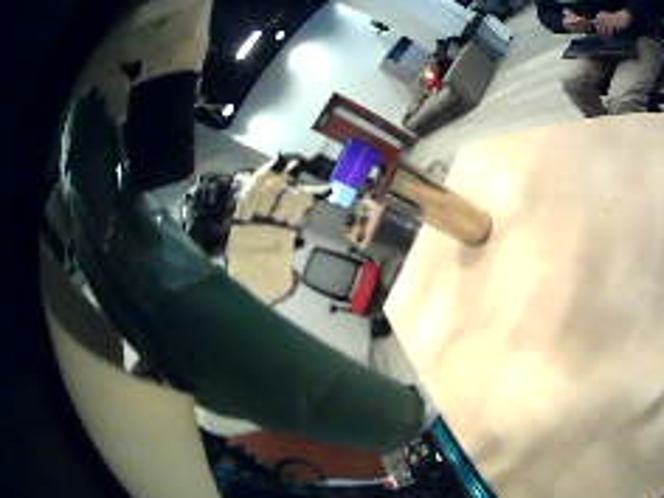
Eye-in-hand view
> Based on this photo, what's the distance between the point at (578, 201) and the point at (445, 158) in centimetres? A rough figure will do.
Approximately 253 centimeters.
> how about the point at (445, 158), is it farther than 410 centimeters from the camera
Nope.
> Which is the more faraway one, the point at (339, 60) or the point at (353, 274)?
The point at (339, 60).
> Between the point at (597, 322) and the point at (505, 195), which is at greater depth?
The point at (505, 195).
> What's the distance from my viewpoint to the point at (271, 184) in centimetres? A rough figure will do.
Approximately 24 centimeters.
> Estimate how far the point at (505, 195) lies from the point at (597, 322) in the physical scene. Answer in centimetres. A rough figure will do.
Approximately 38 centimeters.
